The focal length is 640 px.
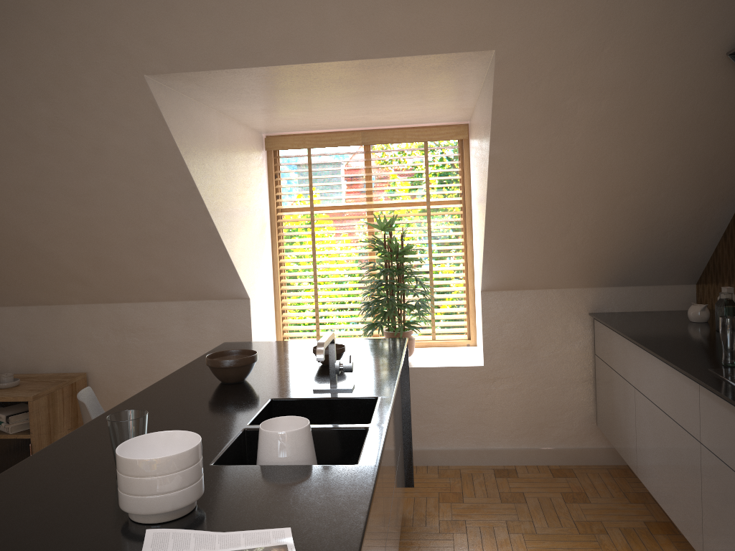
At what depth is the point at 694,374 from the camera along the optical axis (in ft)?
7.59

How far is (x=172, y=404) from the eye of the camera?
7.41 ft

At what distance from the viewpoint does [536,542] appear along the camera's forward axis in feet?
9.77

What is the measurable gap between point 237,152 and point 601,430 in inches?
108

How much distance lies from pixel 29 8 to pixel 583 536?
10.9 ft

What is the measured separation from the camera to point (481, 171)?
3.43m

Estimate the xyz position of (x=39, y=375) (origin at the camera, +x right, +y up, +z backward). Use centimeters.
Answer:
(-213, -83, -413)

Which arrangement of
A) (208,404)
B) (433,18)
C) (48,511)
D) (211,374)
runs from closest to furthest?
(48,511) < (208,404) < (433,18) < (211,374)

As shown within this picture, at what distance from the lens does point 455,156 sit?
14.4 ft

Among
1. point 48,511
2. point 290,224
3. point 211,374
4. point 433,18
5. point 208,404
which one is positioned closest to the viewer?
point 48,511

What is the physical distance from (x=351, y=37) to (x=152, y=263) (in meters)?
1.99

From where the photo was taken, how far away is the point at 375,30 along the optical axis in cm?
246

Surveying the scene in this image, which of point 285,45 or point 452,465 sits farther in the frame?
point 452,465

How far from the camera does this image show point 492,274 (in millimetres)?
3748

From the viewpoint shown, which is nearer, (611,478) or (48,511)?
(48,511)

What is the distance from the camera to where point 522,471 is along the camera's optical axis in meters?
3.82

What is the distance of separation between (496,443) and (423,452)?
1.50 feet

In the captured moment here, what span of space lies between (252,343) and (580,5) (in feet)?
7.34

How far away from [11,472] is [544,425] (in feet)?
9.98

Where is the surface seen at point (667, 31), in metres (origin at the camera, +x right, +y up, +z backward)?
(1.14, 0.83, -2.42)

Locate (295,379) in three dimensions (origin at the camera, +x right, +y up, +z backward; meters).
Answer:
(-0.29, -0.53, -2.54)

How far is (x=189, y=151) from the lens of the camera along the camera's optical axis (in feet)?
10.3
